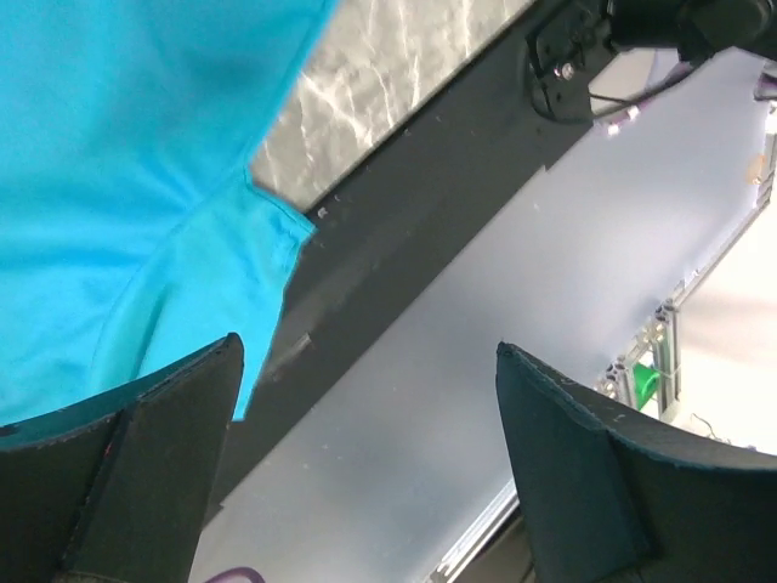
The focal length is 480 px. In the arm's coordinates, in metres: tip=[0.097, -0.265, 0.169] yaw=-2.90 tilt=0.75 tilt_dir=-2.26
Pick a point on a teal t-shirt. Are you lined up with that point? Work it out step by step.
Teal t-shirt: at (143, 249)
Going straight down, the gripper lands at: (209, 223)
Gap right in the image ≈ -0.035 m
Gap up in the image ≈ -0.009 m
Image right, in the arm's axes = (cos(yaw), sin(yaw)) = (cos(-2.90), sin(-2.90)) = (-0.971, -0.239)
Image up, in the arm's axes = (-sin(yaw), cos(yaw)) = (0.239, -0.971)
Move = gap right × image right + gap up × image up = -0.035 × (-0.971, -0.239) + (-0.009) × (0.239, -0.971) = (0.032, 0.017) m
Goal = tip + move = (0.097, -0.265) + (0.032, 0.017) = (0.129, -0.248) m
Length of the move = √(0.032² + 0.017²) = 0.036 m
Lined up (within 0.02 m)? 0.036 ≥ 0.02, so no
